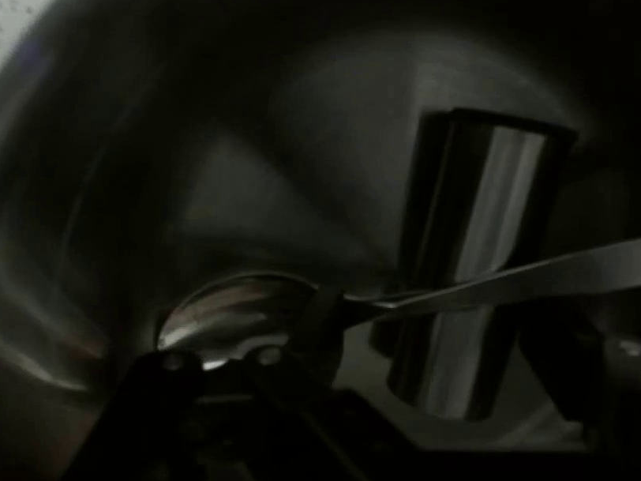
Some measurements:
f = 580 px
For my depth test, please say which of the shiny cylinder at 445,368 and the spoon at 556,279 is the farther object.

The shiny cylinder

How much further from the camera does the surface at 530,412 appear to be than the surface at 168,77? Roughly is fine.

Around 3 centimeters

Range to the surface at 159,139? Roughly is fine.

Around 16 centimeters

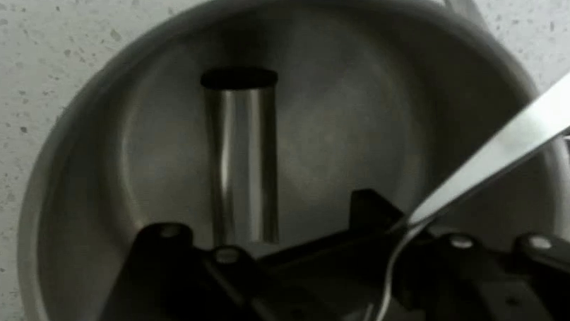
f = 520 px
For my depth test, please say which of the surface at 152,79 and the surface at 162,230 is the farther object.

The surface at 152,79

Range to the surface at 142,13? Roughly is fine.

Around 22 centimeters

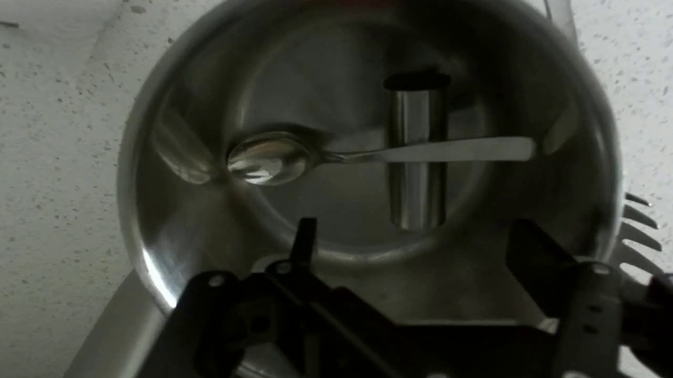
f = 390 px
For my depth test, please say which of the surface at 228,329 and the metal cylinder at 418,194 is the farther object.

The metal cylinder at 418,194

Range to the silver pot at 337,208? Roughly is fine.

Around 24 centimeters

